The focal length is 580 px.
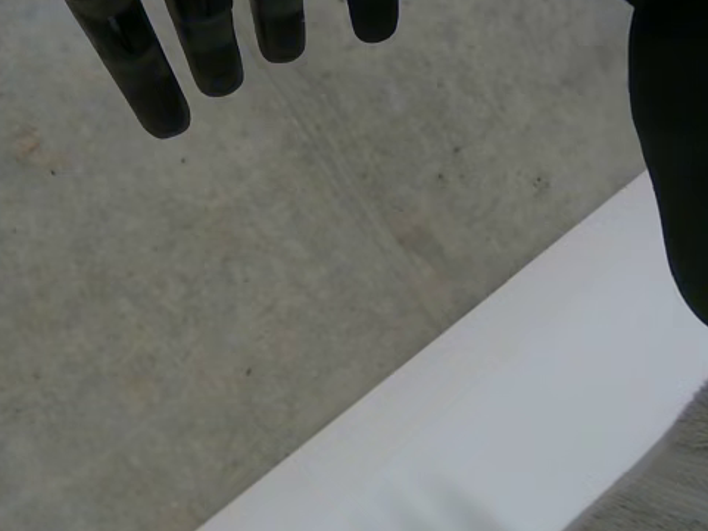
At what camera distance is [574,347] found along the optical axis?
442 mm

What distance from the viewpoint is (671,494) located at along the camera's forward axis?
26.2 centimetres

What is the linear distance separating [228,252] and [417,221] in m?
0.22

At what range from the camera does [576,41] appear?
2.423 feet

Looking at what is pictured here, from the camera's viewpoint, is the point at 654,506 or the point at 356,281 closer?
the point at 654,506

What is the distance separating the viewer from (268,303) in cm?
63.0

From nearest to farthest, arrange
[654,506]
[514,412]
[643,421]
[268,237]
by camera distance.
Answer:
[654,506] → [643,421] → [514,412] → [268,237]

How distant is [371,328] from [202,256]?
20.1 centimetres

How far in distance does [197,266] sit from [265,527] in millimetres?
264

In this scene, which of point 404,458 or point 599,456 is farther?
point 404,458

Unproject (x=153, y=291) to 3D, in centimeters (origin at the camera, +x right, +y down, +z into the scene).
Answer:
(-20.3, 2.7, 60.1)

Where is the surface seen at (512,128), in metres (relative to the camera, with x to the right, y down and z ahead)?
(0.199, -0.172, 0.712)

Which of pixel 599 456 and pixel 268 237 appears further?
pixel 268 237

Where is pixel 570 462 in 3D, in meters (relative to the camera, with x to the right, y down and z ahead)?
(0.126, 0.115, 0.328)

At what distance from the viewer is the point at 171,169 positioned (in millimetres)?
607

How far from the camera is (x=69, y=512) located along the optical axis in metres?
0.58

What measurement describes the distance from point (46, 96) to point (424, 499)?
511 millimetres

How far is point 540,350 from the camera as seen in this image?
1.554 feet

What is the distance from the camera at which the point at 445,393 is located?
519 mm

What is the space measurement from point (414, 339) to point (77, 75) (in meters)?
0.45

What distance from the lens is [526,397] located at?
423mm

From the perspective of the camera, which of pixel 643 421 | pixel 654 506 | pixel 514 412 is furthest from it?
pixel 514 412

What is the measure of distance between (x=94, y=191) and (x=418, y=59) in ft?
1.27
